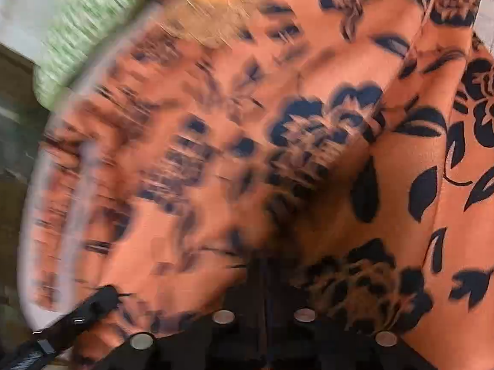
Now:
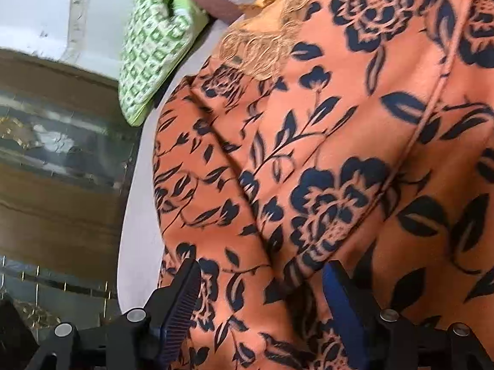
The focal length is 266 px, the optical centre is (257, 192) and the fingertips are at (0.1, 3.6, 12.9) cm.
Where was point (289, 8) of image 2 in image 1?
out of view
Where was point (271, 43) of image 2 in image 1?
[227, 9]
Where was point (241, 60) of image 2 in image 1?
[187, 28]
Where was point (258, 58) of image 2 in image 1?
[208, 25]
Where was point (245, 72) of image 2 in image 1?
[190, 38]
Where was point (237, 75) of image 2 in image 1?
[179, 43]
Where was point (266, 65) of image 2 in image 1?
[220, 26]
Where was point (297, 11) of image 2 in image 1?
out of view
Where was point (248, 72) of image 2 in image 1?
[194, 38]
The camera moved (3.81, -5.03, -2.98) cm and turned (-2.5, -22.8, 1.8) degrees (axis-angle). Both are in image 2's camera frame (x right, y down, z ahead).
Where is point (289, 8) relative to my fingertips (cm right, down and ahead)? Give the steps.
In image 1: out of view, so can't triangulate
Depth ≈ 23.8 cm
Right of the camera ≈ 3.5 cm
Down from the camera ≈ -20.2 cm
From the fingertips = (right, down, depth) - fingertips = (3.5, -20.2, 23.8) - (0.1, 3.6, 12.9) = (3.4, -23.8, 10.9) cm
Between the fingers? no
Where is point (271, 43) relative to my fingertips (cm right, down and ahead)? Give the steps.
In image 1: (227, 9)
Lens distortion: too large to triangulate
Depth ≈ 26.3 cm
Right of the camera ≈ 1.5 cm
Down from the camera ≈ -16.6 cm
From the fingertips = (right, down, depth) - fingertips = (1.5, -16.6, 26.3) - (0.1, 3.6, 12.9) = (1.4, -20.2, 13.4) cm
Between the fingers? no
